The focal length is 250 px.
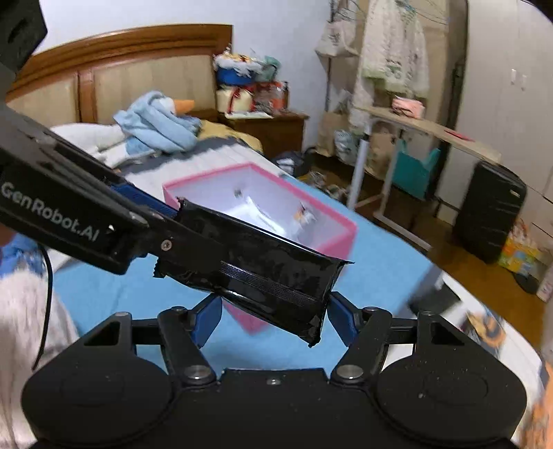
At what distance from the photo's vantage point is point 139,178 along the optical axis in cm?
75.0

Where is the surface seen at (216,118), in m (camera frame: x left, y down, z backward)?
(0.299, -0.649, -1.238)

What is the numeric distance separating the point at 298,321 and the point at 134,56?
140.2cm

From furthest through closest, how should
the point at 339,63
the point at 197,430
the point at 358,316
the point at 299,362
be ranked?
the point at 339,63 → the point at 299,362 → the point at 358,316 → the point at 197,430

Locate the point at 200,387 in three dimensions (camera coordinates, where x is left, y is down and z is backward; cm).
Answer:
(1.7, 3.4, -5.1)

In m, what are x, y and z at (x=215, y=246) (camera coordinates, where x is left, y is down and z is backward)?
(0.030, 0.003, -0.133)

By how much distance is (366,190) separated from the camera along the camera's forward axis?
5.398ft

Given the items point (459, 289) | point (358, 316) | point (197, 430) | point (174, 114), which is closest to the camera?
point (197, 430)

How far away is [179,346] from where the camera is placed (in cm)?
6.8

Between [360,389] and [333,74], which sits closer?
[360,389]

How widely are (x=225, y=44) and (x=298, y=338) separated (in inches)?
58.93

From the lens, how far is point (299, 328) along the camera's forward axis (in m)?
0.138

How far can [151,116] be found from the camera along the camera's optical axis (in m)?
0.817

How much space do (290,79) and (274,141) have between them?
2.034ft

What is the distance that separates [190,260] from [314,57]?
1.932 m

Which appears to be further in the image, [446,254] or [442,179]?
[442,179]

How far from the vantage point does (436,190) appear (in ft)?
4.721

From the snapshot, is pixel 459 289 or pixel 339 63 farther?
pixel 339 63

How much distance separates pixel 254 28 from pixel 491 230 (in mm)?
1813

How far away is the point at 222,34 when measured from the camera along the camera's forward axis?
107.9 centimetres

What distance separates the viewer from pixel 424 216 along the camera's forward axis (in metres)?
1.508

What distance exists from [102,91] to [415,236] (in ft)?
5.665

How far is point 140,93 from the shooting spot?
3.173 ft
